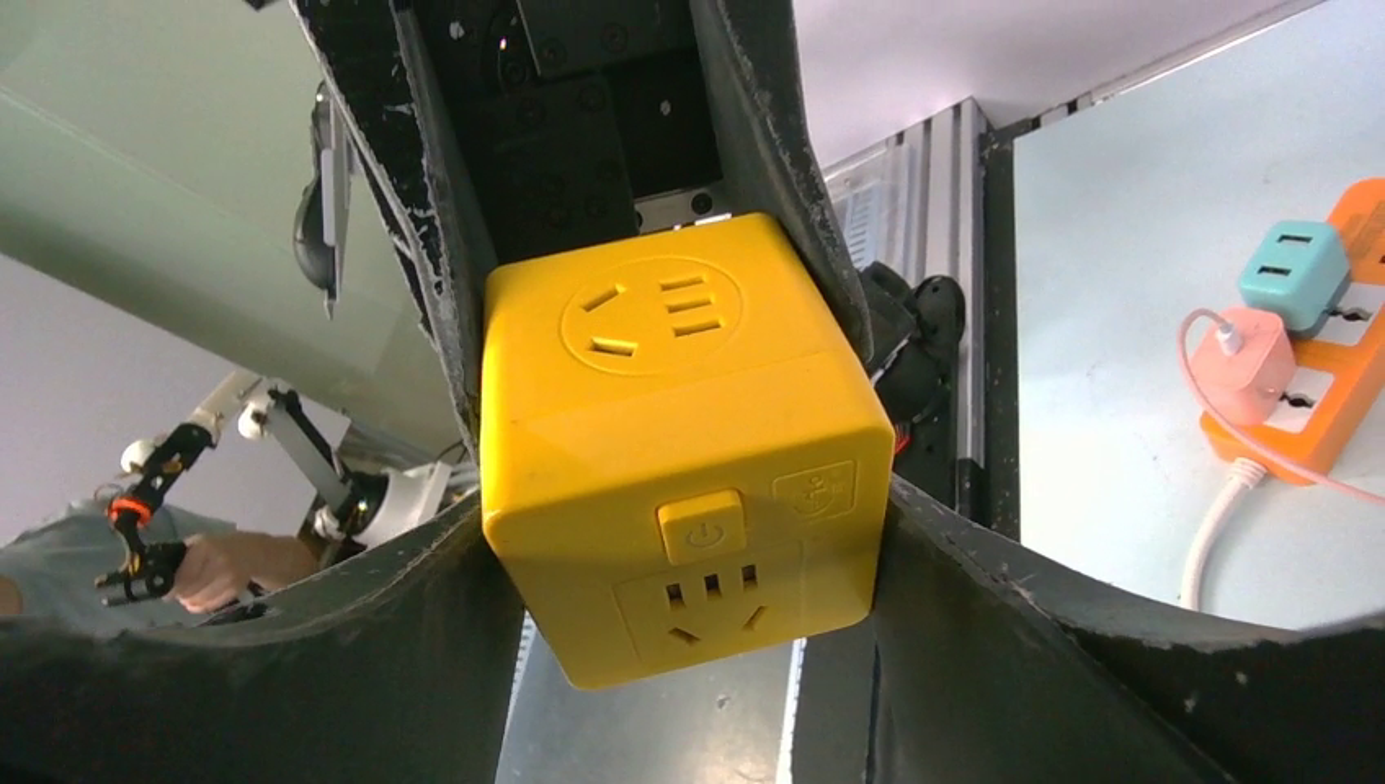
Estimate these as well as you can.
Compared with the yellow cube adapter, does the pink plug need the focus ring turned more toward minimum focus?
no

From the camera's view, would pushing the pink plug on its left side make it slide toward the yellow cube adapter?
no

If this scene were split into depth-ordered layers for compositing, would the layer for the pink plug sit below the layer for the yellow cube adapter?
yes

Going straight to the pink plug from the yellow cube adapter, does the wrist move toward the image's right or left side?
right

